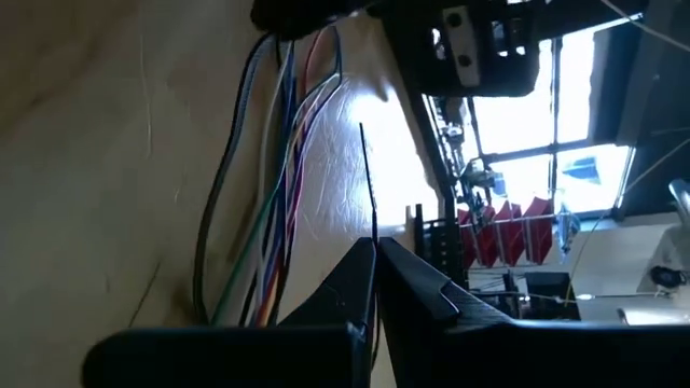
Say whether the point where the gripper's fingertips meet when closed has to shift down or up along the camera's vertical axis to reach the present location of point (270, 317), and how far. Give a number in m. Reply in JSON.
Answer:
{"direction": "down", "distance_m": 0.037}

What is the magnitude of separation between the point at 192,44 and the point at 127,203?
0.07 meters

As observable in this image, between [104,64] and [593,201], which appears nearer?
[104,64]

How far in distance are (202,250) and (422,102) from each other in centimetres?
46.4

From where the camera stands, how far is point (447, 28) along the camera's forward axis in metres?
0.15

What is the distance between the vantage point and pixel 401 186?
15.90 inches

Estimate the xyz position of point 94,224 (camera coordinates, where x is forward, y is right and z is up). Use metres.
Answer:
(0.095, -0.069, -0.008)

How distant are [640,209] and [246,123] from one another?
434.2cm

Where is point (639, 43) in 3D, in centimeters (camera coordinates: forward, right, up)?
(270.1, 229.2, 117.5)

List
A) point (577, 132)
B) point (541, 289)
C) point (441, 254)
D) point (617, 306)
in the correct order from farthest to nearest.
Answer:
point (617, 306) → point (577, 132) → point (541, 289) → point (441, 254)

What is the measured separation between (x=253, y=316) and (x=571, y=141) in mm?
3831

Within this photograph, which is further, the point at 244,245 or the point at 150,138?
the point at 244,245

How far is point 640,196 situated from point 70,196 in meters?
4.32

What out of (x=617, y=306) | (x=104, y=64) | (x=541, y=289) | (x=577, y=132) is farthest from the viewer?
(x=617, y=306)

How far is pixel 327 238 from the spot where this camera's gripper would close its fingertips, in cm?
11.2

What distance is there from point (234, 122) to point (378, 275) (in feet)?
0.34

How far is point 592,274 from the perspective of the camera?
3549mm

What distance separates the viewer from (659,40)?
261.8cm

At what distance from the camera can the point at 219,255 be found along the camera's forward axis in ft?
0.44

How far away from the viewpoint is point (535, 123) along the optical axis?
3.28 meters

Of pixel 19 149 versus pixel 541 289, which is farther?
pixel 541 289

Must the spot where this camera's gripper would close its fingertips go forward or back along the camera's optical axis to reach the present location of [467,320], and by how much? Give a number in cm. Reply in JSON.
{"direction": "back", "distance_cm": 5.1}

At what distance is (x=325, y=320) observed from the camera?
58 millimetres

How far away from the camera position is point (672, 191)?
3.18 meters

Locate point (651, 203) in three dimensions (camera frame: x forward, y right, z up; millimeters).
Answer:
(3307, 2923, -86)

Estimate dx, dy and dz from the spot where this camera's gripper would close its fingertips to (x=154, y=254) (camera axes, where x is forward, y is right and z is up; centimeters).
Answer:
(0.1, -7.1, -0.1)

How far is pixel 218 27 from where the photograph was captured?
153 mm
